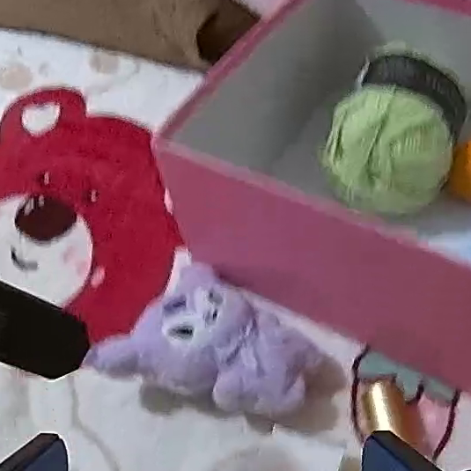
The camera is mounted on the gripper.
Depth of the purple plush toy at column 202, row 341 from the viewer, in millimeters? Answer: 341 mm.
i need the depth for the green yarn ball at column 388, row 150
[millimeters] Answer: 360 mm.
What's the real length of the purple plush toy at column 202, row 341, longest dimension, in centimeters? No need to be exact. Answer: 10 cm.
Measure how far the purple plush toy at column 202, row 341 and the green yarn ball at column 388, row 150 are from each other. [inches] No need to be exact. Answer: 6 in.
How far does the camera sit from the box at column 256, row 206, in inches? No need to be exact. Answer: 12 in.
